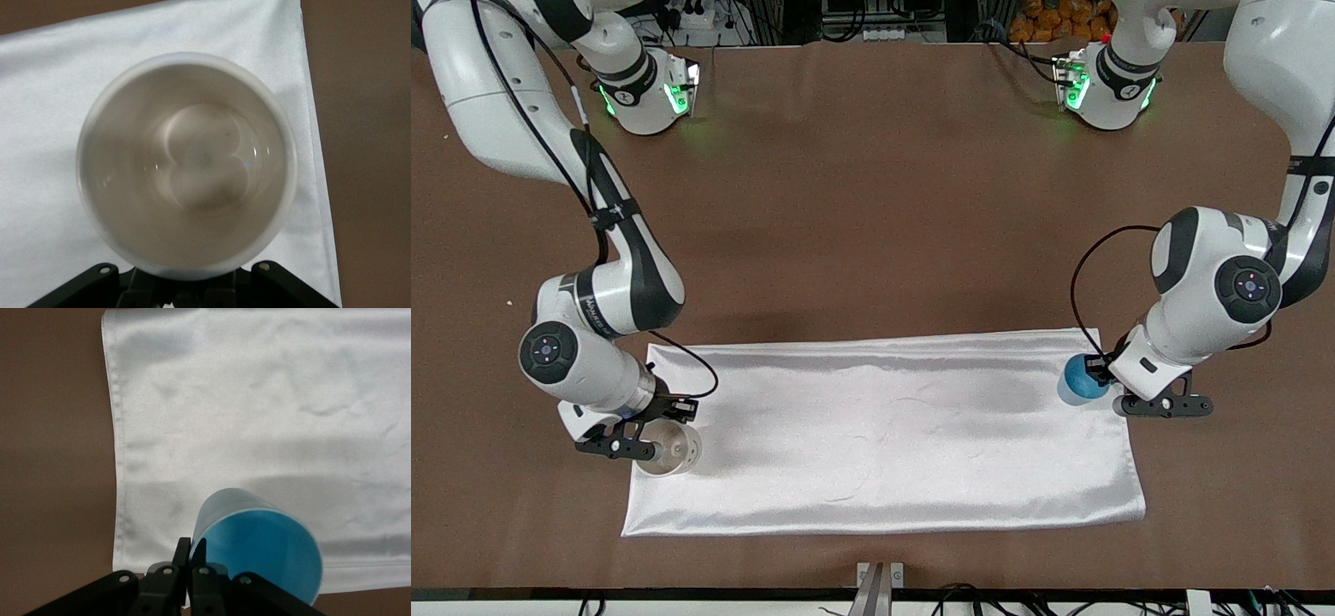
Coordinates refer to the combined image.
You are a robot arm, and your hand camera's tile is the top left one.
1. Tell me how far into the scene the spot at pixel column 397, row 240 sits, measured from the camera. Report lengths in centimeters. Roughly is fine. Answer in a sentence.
From the lens, the spot at pixel column 397, row 240 is about 23 centimeters away.
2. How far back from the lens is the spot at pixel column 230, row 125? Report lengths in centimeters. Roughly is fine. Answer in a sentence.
The spot at pixel column 230, row 125 appears at a camera distance of 19 centimeters.
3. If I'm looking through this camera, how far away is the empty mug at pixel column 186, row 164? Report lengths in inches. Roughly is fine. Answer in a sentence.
Measured from the camera, the empty mug at pixel column 186, row 164 is 8 inches away.
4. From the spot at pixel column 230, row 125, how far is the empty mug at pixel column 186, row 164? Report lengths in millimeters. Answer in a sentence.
Measured point to point, the spot at pixel column 230, row 125 and the empty mug at pixel column 186, row 164 are 46 millimeters apart.
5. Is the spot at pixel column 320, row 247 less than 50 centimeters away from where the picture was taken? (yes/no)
Yes.
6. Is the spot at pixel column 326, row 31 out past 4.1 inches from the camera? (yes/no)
Yes.
